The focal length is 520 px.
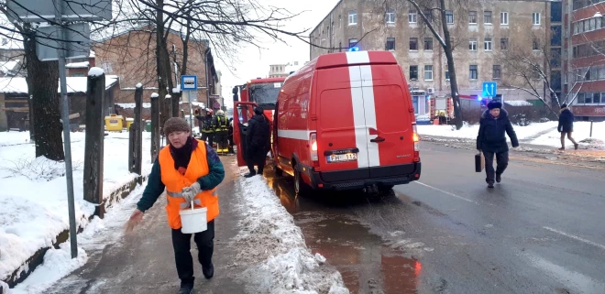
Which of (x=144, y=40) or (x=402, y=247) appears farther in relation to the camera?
(x=144, y=40)

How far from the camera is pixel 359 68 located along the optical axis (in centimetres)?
851

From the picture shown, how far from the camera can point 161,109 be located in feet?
66.8

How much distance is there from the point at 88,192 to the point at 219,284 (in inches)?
144

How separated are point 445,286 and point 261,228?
3022 millimetres

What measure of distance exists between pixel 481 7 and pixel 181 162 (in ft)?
193

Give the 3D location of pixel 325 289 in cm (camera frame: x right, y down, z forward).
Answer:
(21, 127, 458)

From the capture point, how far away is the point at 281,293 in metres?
4.45

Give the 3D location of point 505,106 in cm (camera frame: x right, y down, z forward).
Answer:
(1565, -311, 3975)

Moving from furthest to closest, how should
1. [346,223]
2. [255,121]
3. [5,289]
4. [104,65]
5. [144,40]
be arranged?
1. [104,65]
2. [144,40]
3. [255,121]
4. [346,223]
5. [5,289]

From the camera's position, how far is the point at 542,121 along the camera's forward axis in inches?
1533

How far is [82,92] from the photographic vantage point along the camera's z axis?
33.6 m

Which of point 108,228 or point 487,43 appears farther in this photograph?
point 487,43

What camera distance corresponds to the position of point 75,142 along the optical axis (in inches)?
749

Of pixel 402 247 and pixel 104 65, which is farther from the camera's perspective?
pixel 104 65

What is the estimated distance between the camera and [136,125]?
11.5 m

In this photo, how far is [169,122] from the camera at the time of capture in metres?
4.57

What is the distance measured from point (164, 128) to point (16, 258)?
6.56 feet

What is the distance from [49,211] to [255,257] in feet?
8.97

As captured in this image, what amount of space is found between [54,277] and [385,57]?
234 inches

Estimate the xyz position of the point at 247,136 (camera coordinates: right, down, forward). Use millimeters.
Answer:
(-1348, -245, 12531)

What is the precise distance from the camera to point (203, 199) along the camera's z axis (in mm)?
4645

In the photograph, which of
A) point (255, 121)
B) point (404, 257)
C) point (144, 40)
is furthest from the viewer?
point (144, 40)
